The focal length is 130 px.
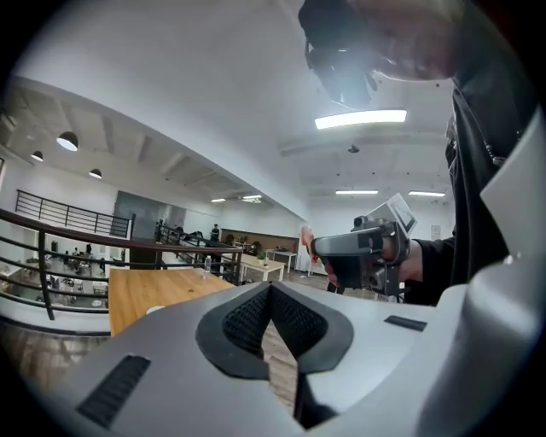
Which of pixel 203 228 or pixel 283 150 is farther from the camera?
pixel 203 228

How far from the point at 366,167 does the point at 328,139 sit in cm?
139.1

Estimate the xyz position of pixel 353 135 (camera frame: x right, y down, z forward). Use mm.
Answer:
(1518, -1602, 1920)

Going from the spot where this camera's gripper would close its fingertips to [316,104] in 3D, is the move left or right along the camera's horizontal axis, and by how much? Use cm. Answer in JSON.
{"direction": "right", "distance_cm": 69.1}

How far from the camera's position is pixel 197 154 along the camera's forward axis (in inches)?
50.14

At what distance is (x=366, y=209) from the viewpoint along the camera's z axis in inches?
152.10

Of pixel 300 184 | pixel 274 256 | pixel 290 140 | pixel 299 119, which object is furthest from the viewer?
pixel 274 256

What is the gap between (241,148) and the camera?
72.78 inches

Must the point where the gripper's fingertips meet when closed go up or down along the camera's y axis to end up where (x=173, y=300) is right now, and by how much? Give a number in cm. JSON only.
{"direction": "down", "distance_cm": 45.8}

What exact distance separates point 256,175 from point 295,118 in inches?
49.42

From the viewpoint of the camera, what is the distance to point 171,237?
3979 millimetres

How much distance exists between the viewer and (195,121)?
1177 mm

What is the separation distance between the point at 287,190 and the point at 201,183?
3975 mm

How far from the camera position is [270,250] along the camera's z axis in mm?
5033

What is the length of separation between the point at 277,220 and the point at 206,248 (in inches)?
160.12

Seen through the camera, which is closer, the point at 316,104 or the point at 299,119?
the point at 316,104

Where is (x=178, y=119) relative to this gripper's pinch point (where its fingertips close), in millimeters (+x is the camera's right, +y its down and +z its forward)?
(-1014, -1149, 896)

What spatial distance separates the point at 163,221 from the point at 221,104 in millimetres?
5620

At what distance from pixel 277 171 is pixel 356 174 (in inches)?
86.80

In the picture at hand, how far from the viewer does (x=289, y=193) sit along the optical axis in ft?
11.02

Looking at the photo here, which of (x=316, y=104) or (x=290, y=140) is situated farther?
(x=290, y=140)

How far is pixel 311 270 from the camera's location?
445.2 centimetres

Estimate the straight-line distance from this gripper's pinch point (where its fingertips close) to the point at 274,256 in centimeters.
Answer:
522.7

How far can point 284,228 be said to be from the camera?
522.5 cm

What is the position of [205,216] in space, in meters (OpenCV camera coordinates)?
(-3.324, -0.240, 6.042)

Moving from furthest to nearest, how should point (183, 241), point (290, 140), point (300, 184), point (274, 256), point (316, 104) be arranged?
point (274, 256), point (300, 184), point (183, 241), point (290, 140), point (316, 104)

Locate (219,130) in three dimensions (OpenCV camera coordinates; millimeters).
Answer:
(-711, -1241, 1484)
